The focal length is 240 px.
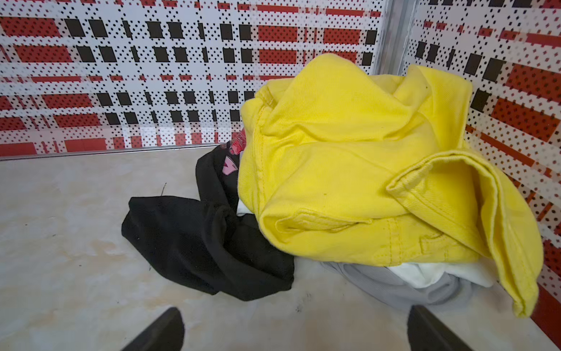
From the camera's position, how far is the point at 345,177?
19.7 centimetres

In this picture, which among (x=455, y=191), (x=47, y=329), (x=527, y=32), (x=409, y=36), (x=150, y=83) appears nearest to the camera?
(x=455, y=191)

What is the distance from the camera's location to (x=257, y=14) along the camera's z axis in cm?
40.8

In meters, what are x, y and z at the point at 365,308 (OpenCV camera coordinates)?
(0.077, 0.112, 0.208)

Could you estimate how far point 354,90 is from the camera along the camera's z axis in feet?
0.788

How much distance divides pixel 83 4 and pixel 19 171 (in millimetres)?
247

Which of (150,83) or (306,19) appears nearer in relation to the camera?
(306,19)

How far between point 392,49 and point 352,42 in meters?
0.073

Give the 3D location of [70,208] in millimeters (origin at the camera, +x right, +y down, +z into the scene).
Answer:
(-261, 39, 321)

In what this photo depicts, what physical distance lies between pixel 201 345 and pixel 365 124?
229 mm

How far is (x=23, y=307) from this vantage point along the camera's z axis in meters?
0.220

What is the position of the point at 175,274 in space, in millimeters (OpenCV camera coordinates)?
(-97, 88, 232)

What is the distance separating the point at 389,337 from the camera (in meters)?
0.188

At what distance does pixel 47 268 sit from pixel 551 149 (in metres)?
0.507

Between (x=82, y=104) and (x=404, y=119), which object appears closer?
(x=404, y=119)

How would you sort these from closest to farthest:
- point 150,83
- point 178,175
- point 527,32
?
point 527,32
point 178,175
point 150,83

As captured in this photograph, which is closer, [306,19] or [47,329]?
[47,329]

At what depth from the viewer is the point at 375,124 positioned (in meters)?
0.231

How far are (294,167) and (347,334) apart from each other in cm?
14.2

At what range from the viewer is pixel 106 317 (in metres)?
0.210

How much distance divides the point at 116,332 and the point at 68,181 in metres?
0.260

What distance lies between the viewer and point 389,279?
208 millimetres

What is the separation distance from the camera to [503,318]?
0.196 meters
